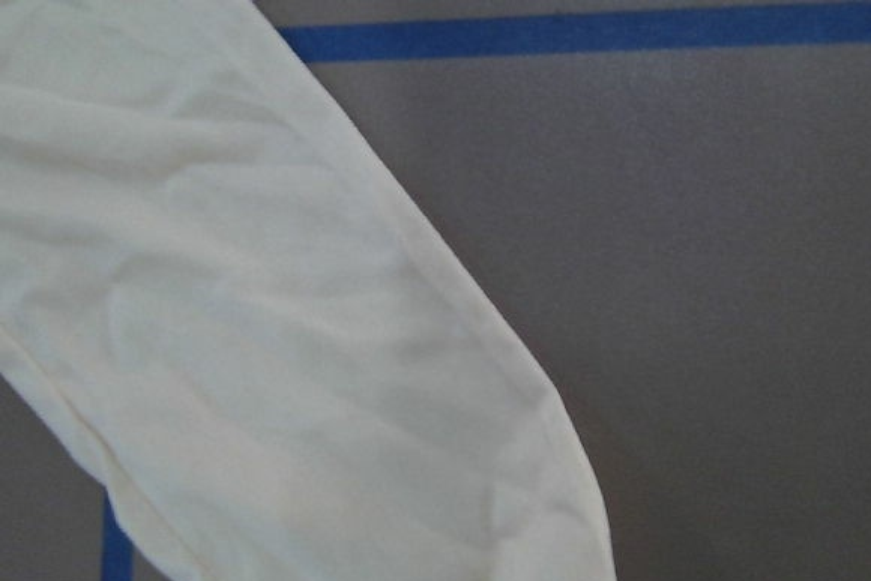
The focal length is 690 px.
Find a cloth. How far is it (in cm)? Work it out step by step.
Pixel: (319, 428)
Opposite edges: (108, 490), (438, 234)
Apparent size = sqrt((438 - 108)**2 + (490 - 234)**2) = 418 px
Actual size ~ 11.7 cm
Distance from the camera = focal length * actual size / apparent size = 690 * 11.7 / 418 = 19.3 cm
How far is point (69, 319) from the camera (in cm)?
20.1
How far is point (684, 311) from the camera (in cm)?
17.3
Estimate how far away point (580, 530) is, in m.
0.169
